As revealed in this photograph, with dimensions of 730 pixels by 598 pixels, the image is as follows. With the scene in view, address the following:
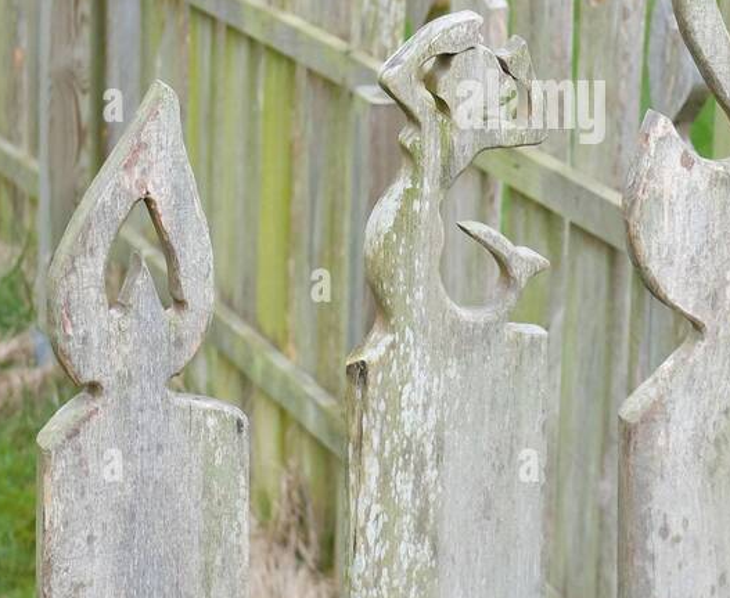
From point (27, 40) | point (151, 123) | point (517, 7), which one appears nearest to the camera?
point (151, 123)

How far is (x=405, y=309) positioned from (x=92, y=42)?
11.0 ft

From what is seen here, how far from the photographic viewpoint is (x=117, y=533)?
1.93 m

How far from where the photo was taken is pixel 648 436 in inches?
80.2

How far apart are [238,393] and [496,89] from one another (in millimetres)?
2816

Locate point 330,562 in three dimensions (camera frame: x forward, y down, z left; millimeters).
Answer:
(4157, 411, 53)

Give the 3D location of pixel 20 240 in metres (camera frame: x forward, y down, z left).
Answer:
(5.85, -0.13, 0.75)

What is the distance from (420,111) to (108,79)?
3.29 meters

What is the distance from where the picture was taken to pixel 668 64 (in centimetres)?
291

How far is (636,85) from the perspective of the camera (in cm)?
306

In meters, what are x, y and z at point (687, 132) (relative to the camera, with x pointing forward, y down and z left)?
(2.79, -0.18, -0.34)

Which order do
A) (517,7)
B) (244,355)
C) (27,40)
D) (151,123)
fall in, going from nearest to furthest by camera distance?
(151,123), (517,7), (244,355), (27,40)

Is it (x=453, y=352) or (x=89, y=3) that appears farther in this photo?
(x=89, y=3)

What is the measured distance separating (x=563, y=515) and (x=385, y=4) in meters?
0.80

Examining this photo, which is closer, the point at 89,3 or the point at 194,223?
the point at 194,223

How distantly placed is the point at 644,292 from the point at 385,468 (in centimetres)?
118

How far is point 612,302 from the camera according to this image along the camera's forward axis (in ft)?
10.5

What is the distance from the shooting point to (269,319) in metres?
4.47

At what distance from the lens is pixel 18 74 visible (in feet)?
19.1

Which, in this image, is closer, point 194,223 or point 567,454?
point 194,223

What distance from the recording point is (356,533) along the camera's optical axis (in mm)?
2017

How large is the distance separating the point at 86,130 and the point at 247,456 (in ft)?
11.1

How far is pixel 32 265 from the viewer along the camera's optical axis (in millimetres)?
5699
